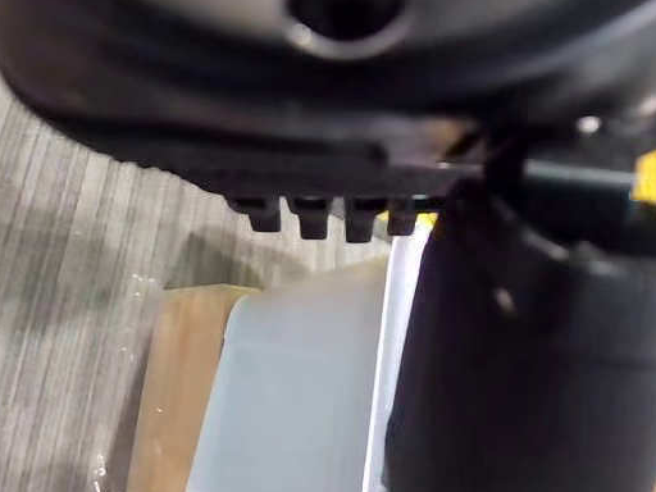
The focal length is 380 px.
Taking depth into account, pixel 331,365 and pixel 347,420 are 2.3 in apart.
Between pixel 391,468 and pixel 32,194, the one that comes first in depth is pixel 391,468.
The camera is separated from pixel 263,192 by 3.3 in.
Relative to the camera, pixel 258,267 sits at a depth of 36.0 in.
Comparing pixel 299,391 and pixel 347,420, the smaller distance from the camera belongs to pixel 347,420.
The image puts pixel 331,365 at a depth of 15.7 in.
